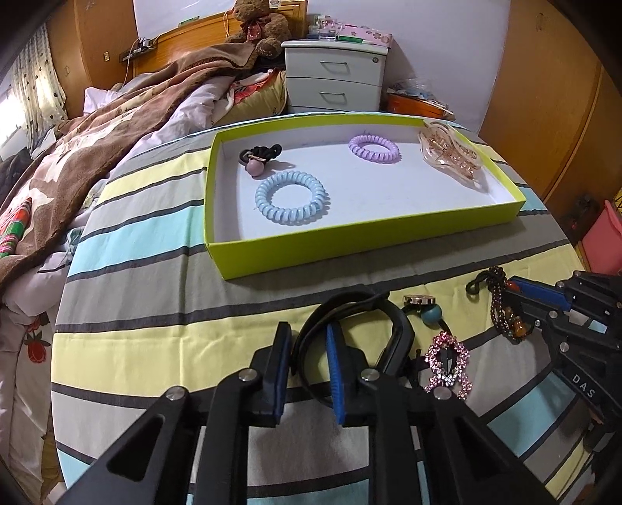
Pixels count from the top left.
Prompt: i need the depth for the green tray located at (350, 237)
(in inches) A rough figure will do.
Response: approx. 5 inches

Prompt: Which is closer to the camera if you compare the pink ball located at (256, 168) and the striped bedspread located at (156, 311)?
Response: the striped bedspread

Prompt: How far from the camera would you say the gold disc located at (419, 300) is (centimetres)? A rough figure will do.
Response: approx. 13 centimetres

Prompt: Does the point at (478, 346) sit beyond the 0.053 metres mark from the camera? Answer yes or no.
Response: yes

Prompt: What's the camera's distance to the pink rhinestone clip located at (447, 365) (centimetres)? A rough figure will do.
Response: approx. 11 centimetres

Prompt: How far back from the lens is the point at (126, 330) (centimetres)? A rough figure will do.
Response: approx. 12 centimetres

